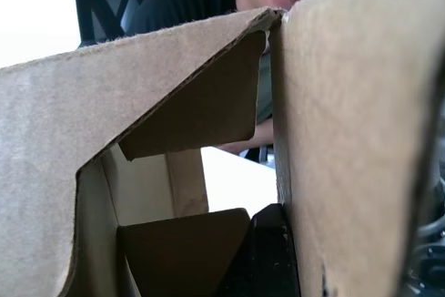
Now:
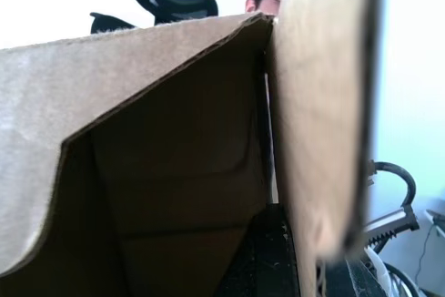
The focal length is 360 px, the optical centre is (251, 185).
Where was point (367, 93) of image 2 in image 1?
on the gripper
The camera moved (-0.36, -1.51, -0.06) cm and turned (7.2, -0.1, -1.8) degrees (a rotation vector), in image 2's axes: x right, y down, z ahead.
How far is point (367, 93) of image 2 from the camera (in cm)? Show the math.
Same point in image 1: it moves with the camera, so can't triangulate
Depth by eye ~ 4.4 cm
